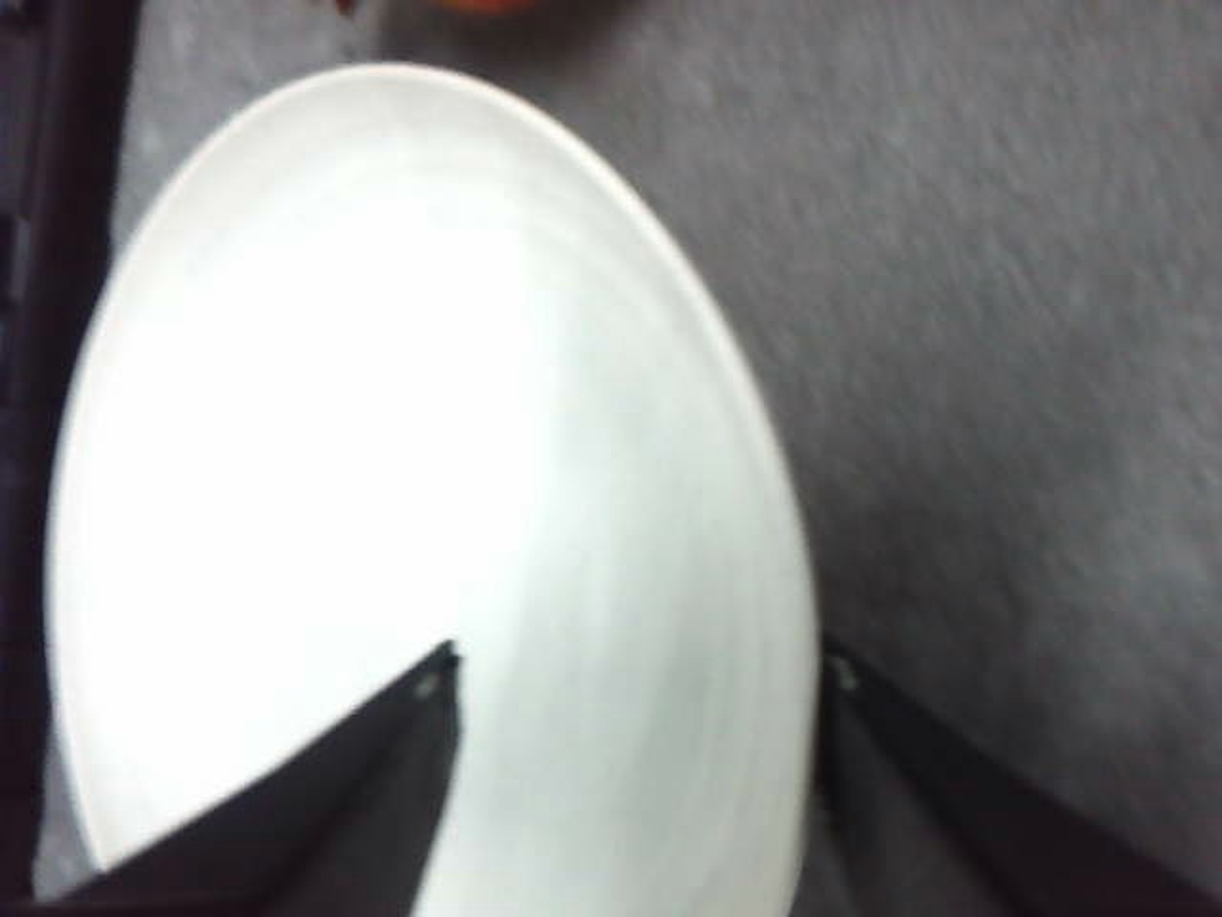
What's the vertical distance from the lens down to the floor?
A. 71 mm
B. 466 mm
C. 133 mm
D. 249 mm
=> C
